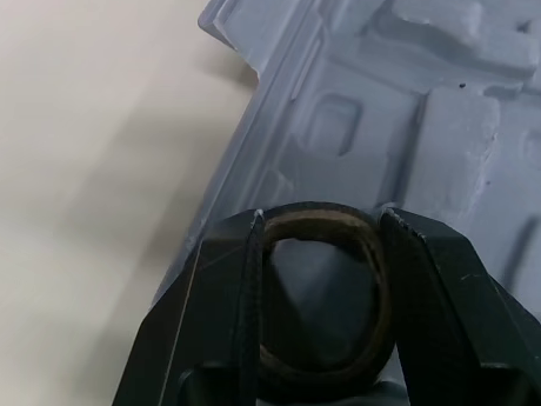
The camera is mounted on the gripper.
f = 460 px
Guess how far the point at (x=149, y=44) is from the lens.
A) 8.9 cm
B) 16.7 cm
B
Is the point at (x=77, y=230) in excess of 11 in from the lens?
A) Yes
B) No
B
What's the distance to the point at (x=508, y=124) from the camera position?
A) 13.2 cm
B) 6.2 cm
A
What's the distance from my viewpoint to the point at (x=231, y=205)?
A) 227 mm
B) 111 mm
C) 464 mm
B
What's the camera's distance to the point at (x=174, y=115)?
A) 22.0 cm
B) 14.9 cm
B
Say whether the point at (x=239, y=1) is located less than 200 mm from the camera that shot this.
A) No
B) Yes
B
